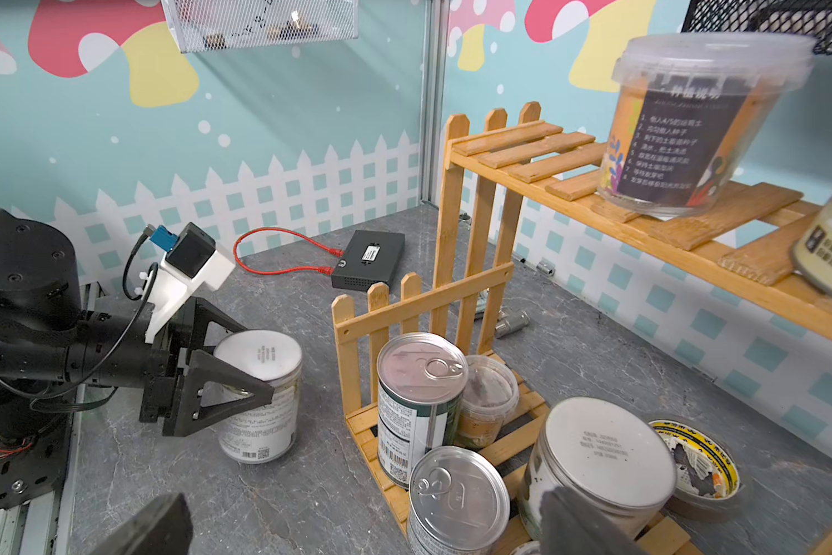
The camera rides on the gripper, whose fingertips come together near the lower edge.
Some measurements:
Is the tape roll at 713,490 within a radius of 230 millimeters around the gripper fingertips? No.
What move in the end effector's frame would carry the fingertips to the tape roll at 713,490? Right by 334 millimeters / down by 217 millimeters / forward by 188 millimeters.
